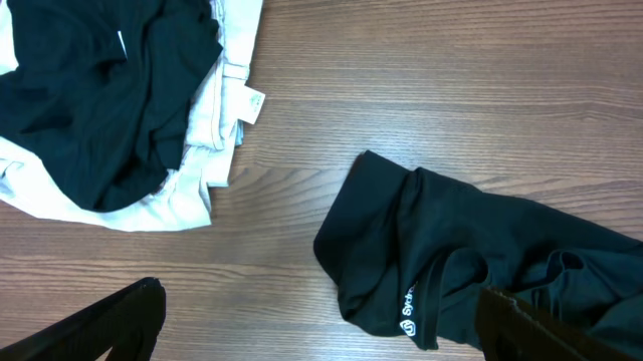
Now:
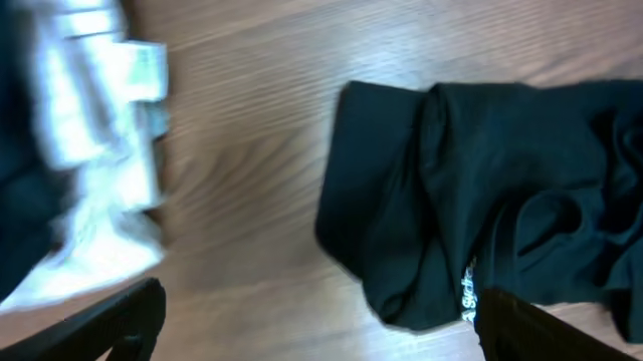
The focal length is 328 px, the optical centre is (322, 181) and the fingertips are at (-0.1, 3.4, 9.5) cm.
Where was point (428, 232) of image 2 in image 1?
[391, 259]
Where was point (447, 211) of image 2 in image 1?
[406, 246]
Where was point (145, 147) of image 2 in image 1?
[231, 149]
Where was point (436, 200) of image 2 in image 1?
[401, 237]
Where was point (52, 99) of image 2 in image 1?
[200, 104]
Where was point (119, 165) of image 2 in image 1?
[214, 153]
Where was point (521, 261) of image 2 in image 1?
[447, 299]
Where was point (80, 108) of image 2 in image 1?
[213, 114]
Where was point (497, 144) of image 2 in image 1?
[448, 214]
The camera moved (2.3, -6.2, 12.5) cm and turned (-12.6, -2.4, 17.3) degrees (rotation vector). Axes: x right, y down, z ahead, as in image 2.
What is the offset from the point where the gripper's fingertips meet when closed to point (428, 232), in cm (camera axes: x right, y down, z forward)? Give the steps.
In image 1: (391, 259)
Lens distortion: small
Corrected for the turn = (391, 259) rotated by (12.6, 2.4, -17.3) degrees = (413, 161)
Shift in y = 161 - 232 = -71 px
Pixels from centre = 161 - 181 = -20 px
Depth = (focal length * move down - pixels from centre * move ahead) / shift = (328 * (-6.2) - (-20) * 12.5) / (-71) = (-2033.6 - (-250)) / (-71) = -1783.6 / (-71) = 25.1 cm
Right of the camera = (x - centre x) * depth / focal length = (428 - 322) * 25.1 / 328 = 8.1 cm
Down from the camera = (y - centre y) * depth / focal length = (232 - 181) * 25.1 / 328 = 3.9 cm
Offset = (right, down, depth) - fingertips = (8.1, 3.9, 25.1) - (-0.1, 3.4, 9.5) = (8.2, 0.5, 15.6) cm
Would the fingertips close on that exact spot? no
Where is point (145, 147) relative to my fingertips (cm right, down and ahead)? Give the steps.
In image 1: (231, 149)
Lens distortion: small
Corrected for the turn = (231, 149) rotated by (12.6, 2.4, -17.3) degrees = (226, 103)
Shift in x = 226 - 145 = 81 px
Pixels from centre = 226 - 322 = -96 px
Depth = (focal length * move right - pixels from centre * move ahead) / shift = (328 * 2.3 - (-96) * 12.5) / 81 = (754.4 - (-1200)) / 81 = 1954.4 / 81 = 24.1 cm
Right of the camera ~ -13.2 cm
Down from the camera ~ -2.5 cm
Offset = (right, down, depth) - fingertips = (-13.2, -2.5, 24.1) - (-0.1, 3.4, 9.5) = (-13.1, -5.9, 14.6) cm
Would the fingertips close on that exact spot? no
